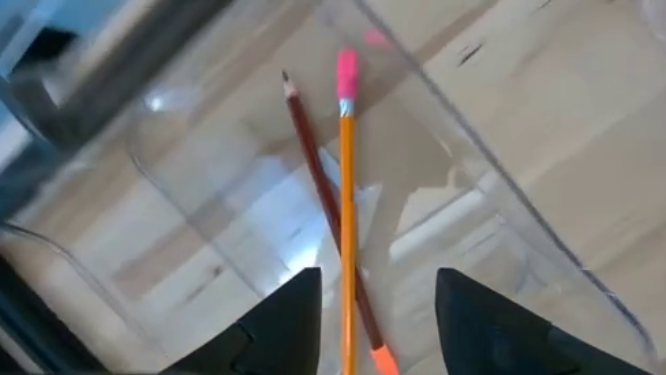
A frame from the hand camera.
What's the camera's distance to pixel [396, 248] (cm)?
26.2 centimetres

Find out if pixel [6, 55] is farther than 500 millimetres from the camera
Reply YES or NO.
NO

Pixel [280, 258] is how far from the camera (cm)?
27.5 centimetres

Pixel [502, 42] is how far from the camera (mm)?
234 millimetres

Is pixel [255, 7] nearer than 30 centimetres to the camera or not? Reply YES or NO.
YES

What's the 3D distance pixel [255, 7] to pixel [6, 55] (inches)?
5.4 inches

